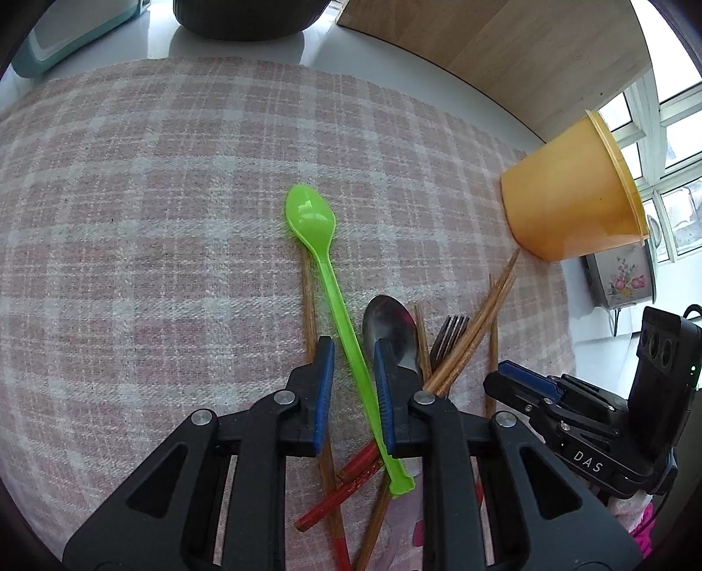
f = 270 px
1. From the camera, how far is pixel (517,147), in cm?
The depth is 32.8 cm.
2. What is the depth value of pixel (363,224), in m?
It's roughly 0.157 m from the lens.
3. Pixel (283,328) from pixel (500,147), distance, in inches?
Looks like 13.3 in.
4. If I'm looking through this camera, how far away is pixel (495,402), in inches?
6.9 in or so.
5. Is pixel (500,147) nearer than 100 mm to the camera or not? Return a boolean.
false
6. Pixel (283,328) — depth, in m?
The depth is 0.124 m.
